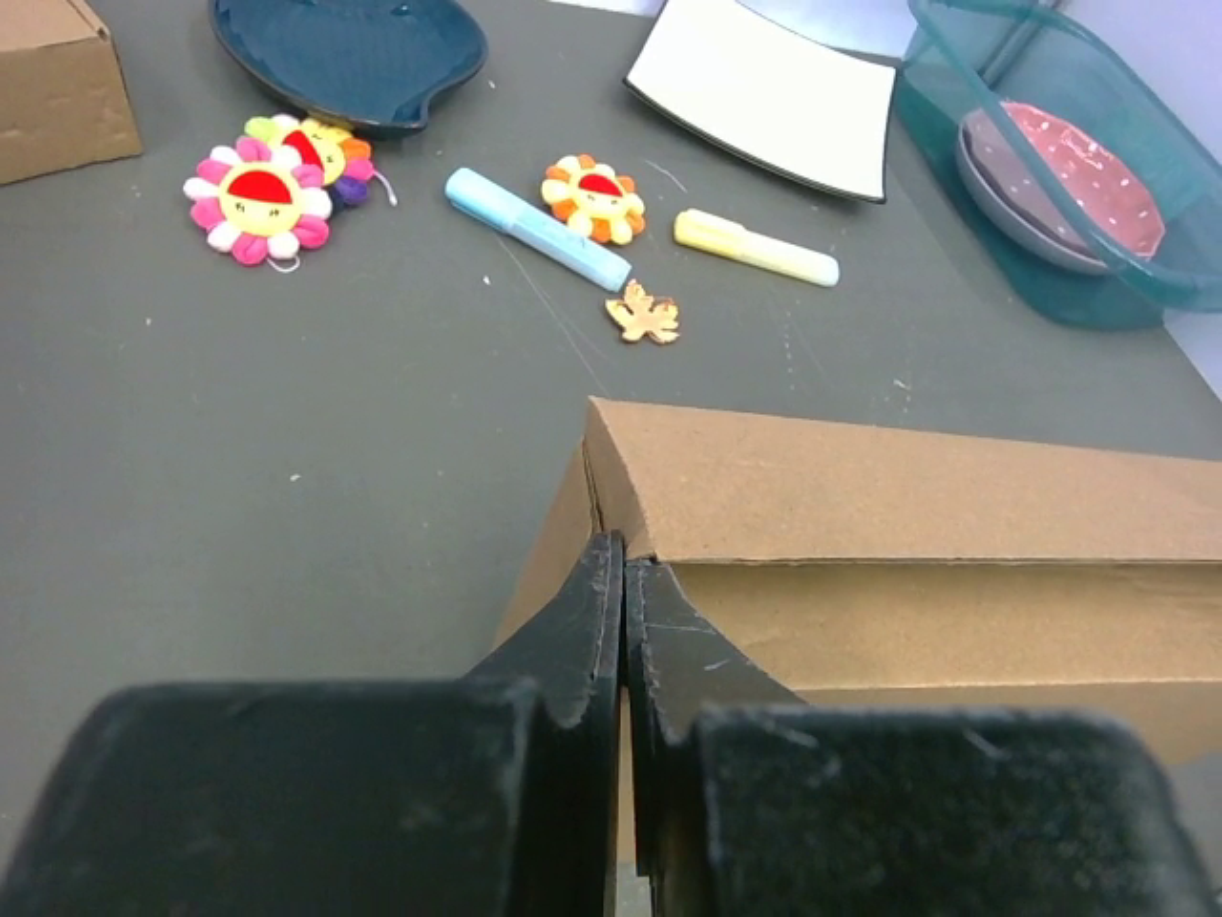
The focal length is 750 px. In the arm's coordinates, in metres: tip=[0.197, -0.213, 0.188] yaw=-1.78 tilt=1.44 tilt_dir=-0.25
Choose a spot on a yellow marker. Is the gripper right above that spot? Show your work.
Yellow marker: at (701, 230)
Where the gripper would land: (625, 555)
Gap right in the picture ≈ 0.104 m
Gap up in the picture ≈ 0.324 m
Picture right, in the arm's axes = (cos(yaw), sin(yaw)) = (cos(-1.78), sin(-1.78)) = (-0.208, -0.978)
Picture up, in the arm's axes = (-sin(yaw), cos(yaw)) = (0.978, -0.208)
Move = gap right × picture right + gap up × picture up = 0.104 × (-0.208, -0.978) + 0.324 × (0.978, -0.208) = (0.295, -0.169) m
Target = tip + move = (0.197, -0.213) + (0.295, -0.169) = (0.492, -0.382) m
Length of the move = √(0.295² + (-0.169)²) = 0.340 m
Lined up (within 0.02 m)? 0.340 ≥ 0.02, so no
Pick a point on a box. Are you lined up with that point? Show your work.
Box: at (65, 113)
Where the gripper would land: (625, 555)
Gap right in the picture ≈ -0.235 m
Gap up in the picture ≈ 0.264 m
Picture right, in the arm's axes = (cos(yaw), sin(yaw)) = (cos(-1.78), sin(-1.78)) = (-0.208, -0.978)
Picture up, in the arm's axes = (-sin(yaw), cos(yaw)) = (0.978, -0.208)
Move = gap right × picture right + gap up × picture up = -0.235 × (-0.208, -0.978) + 0.264 × (0.978, -0.208) = (0.307, 0.175) m
Target = tip + move = (0.197, -0.213) + (0.307, 0.175) = (0.504, -0.038) m
Length of the move = √(0.307² + 0.175²) = 0.353 m
Lined up (within 0.02 m)? 0.353 ≥ 0.02, so no
